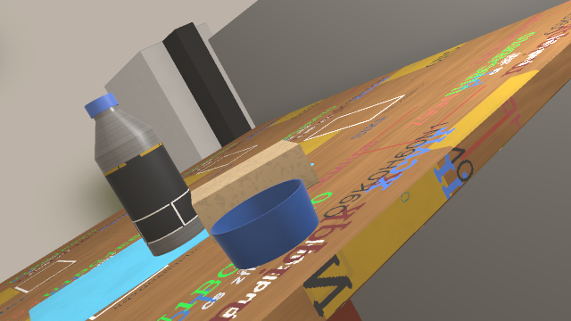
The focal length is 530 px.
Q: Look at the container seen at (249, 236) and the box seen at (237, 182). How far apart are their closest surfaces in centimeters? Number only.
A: 5.3
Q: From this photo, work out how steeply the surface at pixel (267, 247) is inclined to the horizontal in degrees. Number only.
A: 84
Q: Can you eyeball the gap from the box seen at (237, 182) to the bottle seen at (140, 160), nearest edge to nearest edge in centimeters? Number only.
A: 0.4
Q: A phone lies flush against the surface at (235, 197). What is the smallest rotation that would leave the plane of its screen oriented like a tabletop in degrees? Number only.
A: 90
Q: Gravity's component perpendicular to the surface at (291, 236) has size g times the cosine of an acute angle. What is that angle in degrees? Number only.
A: 84
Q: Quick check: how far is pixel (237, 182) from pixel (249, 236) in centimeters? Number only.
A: 12.5
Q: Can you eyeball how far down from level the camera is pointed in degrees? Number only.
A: 9
